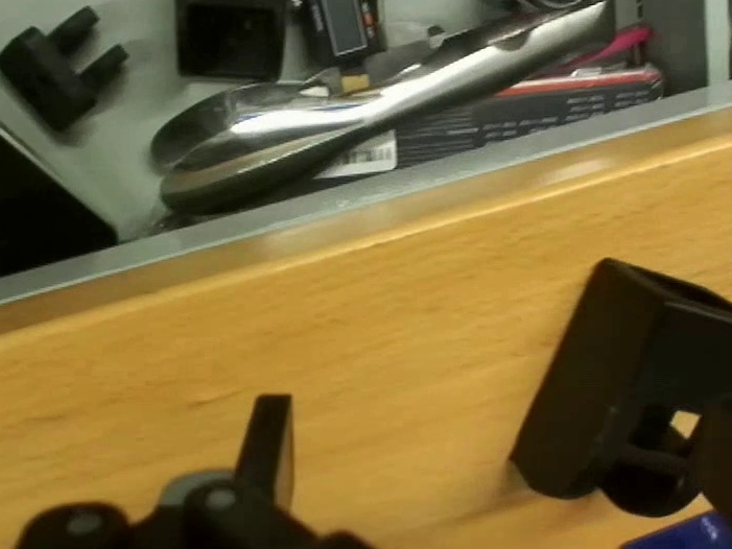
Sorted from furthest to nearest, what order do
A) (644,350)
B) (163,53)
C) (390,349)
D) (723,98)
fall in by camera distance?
1. (163,53)
2. (723,98)
3. (390,349)
4. (644,350)

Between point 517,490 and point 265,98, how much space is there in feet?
0.664

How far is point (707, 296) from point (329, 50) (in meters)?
0.195

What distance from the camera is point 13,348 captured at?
0.233m

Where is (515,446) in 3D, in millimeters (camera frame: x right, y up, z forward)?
(55, -63, 280)

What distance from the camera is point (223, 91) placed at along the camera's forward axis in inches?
14.23

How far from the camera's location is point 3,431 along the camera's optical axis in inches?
9.46

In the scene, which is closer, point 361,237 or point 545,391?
point 361,237

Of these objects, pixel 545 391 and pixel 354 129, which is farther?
pixel 354 129

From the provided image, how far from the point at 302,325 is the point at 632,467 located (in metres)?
0.116

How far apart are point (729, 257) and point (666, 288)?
0.162 ft

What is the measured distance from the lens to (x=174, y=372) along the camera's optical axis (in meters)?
0.246

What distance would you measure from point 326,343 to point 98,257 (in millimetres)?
104

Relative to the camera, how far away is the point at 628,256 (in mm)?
264

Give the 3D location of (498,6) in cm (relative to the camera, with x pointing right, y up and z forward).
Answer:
(6.3, 12.7, 37.4)

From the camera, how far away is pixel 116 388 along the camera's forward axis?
0.244 m

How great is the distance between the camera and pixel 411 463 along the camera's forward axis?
275mm

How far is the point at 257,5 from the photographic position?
0.316 meters

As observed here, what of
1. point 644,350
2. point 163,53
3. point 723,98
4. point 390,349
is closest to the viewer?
point 644,350

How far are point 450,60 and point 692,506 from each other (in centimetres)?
21.7

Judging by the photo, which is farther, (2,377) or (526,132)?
(526,132)

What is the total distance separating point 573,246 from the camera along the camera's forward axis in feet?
0.848

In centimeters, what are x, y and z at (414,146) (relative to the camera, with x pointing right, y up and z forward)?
(2.2, 5.9, 35.7)
